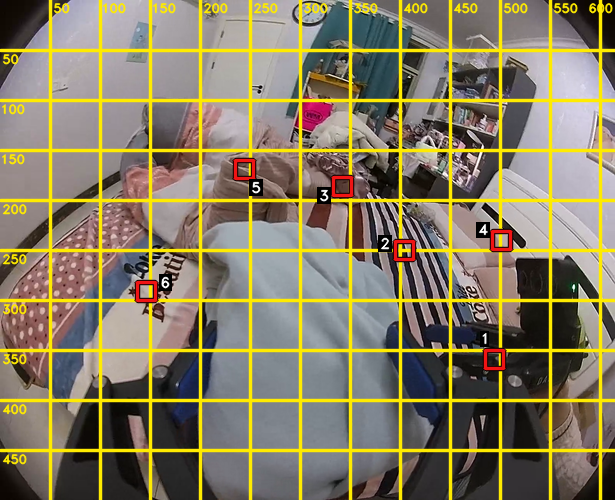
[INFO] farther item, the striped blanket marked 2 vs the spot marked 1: the striped blanket marked 2
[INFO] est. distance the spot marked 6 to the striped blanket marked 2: 94.9 cm
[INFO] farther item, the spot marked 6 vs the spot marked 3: the spot marked 3
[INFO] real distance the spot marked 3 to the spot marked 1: 101.5 cm
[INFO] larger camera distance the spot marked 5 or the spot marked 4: the spot marked 4
